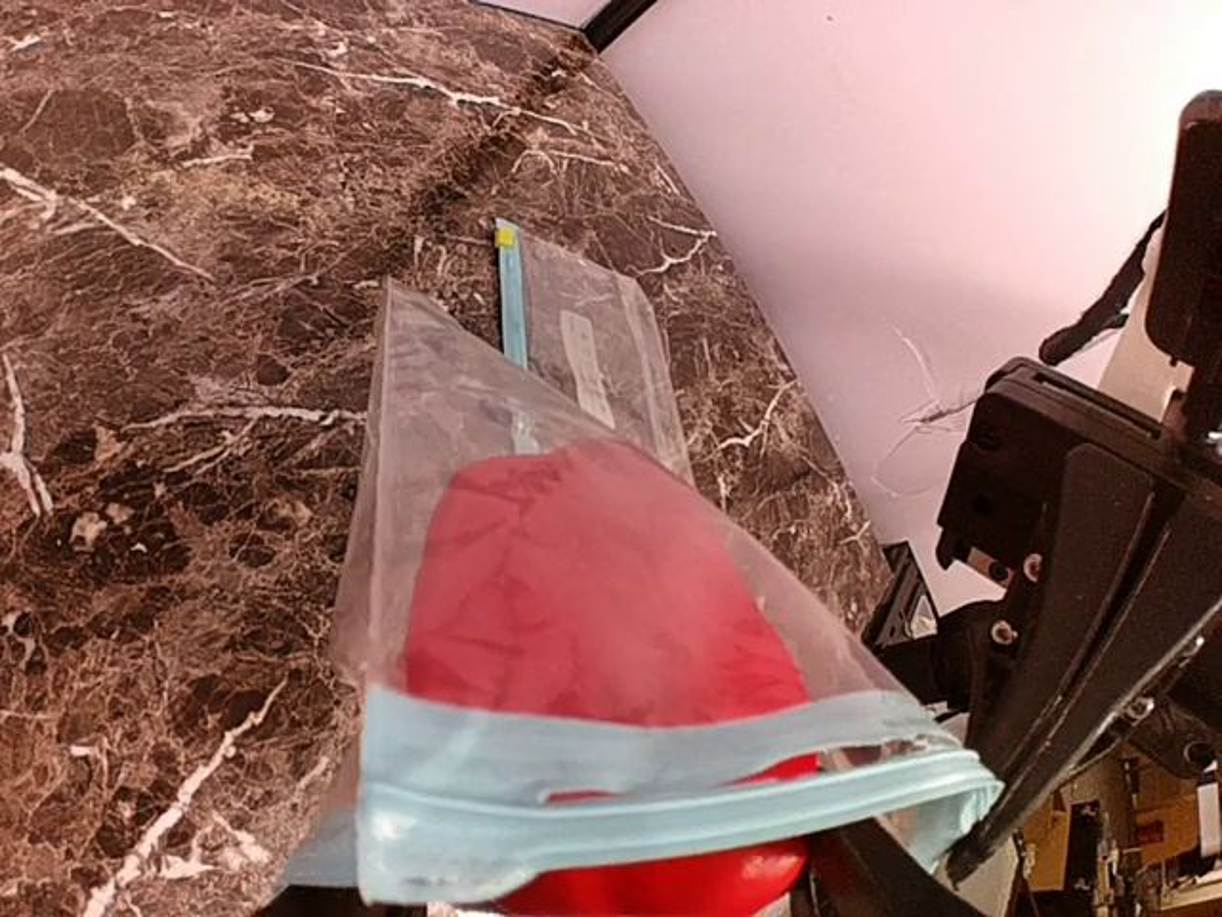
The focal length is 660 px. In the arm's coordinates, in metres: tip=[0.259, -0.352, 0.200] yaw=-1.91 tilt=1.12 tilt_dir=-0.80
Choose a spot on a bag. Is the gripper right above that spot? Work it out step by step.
Bag: pixel (608, 686)
Where the gripper would land: (610, 808)
Offset right in the image ≈ -0.008 m
Offset up in the image ≈ 0.017 m
Image right, in the arm's axes = (cos(yaw), sin(yaw)) = (cos(-1.91), sin(-1.91)) = (-0.333, -0.943)
Image up, in the arm's axes = (-sin(yaw), cos(yaw)) = (0.943, -0.333)
Move = offset right × image right + offset up × image up = -0.008 × (-0.333, -0.943) + 0.017 × (0.943, -0.333) = (0.019, 0.002) m
Target = tip + move = (0.259, -0.352) + (0.019, 0.002) = (0.278, -0.350) m
Distance to move = √(0.019² + 0.002²) = 0.019 m
Lined up (within 0.02 m)? 0.019 < 0.02, so yes
